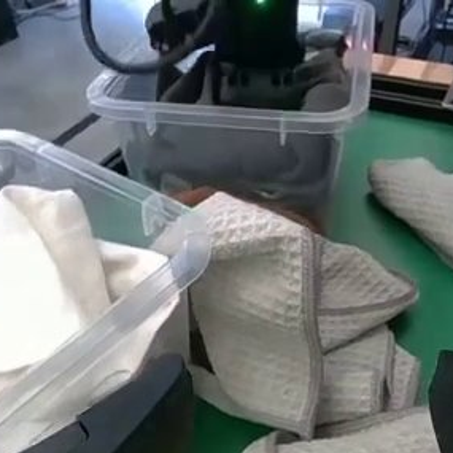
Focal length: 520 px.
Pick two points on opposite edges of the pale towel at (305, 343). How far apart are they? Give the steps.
True size ≈ 10.7 cm
Edge pixels: (305, 228), (305, 436)
Size in pixels = 436 - 228 = 208 px
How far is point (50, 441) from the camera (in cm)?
6.9
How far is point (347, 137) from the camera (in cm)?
62.0
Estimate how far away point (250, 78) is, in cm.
37.9
